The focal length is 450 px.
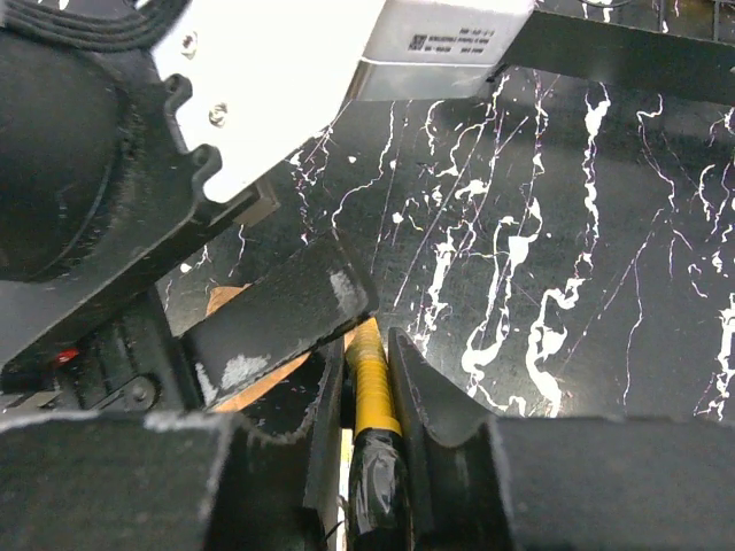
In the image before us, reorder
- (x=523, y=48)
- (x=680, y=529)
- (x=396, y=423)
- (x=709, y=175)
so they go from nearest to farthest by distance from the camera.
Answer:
1. (x=680, y=529)
2. (x=396, y=423)
3. (x=523, y=48)
4. (x=709, y=175)

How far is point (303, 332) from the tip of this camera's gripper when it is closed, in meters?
0.050

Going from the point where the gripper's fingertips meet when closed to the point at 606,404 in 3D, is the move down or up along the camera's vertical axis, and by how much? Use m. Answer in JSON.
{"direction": "down", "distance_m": 0.058}

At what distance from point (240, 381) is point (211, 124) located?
2.28 inches

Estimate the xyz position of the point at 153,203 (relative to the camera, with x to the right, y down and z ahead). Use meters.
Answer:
(-0.045, -0.016, 0.092)

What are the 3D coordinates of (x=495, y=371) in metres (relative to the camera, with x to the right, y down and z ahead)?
(0.076, 0.056, 0.278)

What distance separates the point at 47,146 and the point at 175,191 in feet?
0.075

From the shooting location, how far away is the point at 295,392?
91mm

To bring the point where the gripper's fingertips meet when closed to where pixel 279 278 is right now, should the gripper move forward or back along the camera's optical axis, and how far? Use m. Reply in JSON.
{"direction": "back", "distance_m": 0.044}

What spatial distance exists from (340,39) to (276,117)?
0.061ft

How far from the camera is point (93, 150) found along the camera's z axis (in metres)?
0.089

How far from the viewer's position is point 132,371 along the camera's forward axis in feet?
0.368

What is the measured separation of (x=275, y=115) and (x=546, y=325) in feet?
0.799

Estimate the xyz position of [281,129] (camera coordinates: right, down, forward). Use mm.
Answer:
(-17, -29, 85)

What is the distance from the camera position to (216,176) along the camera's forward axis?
0.294 ft

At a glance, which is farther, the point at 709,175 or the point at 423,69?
the point at 709,175

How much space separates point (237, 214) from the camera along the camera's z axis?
0.306 ft

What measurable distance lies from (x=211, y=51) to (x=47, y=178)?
4.1cm

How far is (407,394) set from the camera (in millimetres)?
90

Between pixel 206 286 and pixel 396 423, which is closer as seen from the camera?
pixel 396 423

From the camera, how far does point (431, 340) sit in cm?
27.9

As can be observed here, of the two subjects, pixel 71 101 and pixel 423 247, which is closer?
pixel 71 101

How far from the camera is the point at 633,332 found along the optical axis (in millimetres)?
285

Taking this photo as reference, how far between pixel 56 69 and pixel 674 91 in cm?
33.3

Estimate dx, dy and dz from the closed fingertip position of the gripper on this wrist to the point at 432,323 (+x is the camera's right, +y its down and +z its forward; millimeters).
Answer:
(39, 7, 132)

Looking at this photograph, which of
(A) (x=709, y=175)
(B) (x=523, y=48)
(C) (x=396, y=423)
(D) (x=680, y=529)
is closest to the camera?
(D) (x=680, y=529)

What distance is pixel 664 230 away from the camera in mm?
296
